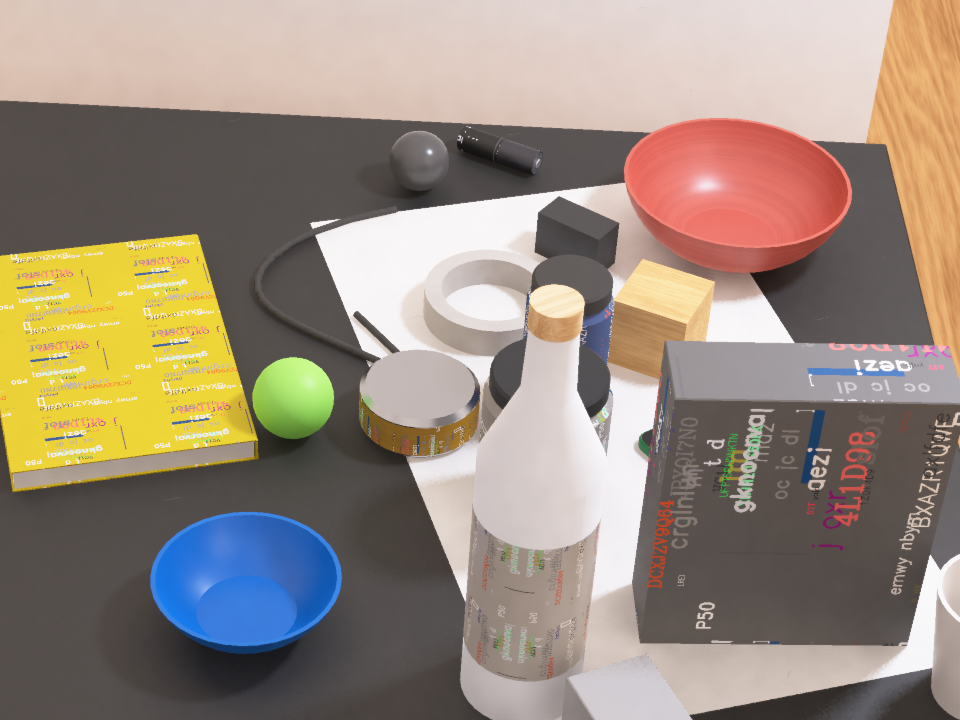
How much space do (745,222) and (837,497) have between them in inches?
18.96

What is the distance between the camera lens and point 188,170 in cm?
184.4

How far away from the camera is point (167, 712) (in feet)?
4.56

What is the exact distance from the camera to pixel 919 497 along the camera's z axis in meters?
1.39

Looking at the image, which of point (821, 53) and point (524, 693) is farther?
point (821, 53)

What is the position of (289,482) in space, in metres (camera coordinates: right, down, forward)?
(-0.131, 0.084, 1.558)

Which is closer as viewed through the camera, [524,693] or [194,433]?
[524,693]

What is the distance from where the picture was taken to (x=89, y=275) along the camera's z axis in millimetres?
1698

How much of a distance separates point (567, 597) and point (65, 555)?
14.18 inches

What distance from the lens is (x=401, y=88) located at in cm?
204.1

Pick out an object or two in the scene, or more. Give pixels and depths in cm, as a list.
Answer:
- book [116,365]: 161.8 cm
- box [793,492]: 137.8 cm

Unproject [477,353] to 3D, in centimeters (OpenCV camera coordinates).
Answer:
(-0.2, -0.5, 167.7)

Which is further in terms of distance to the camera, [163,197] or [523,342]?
[163,197]

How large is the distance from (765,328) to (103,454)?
51.4 centimetres

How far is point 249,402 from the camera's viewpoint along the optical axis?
1.62 meters

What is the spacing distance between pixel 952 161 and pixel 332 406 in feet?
5.69

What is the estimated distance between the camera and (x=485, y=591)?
1341 mm

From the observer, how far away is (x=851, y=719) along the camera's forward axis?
141.7 centimetres
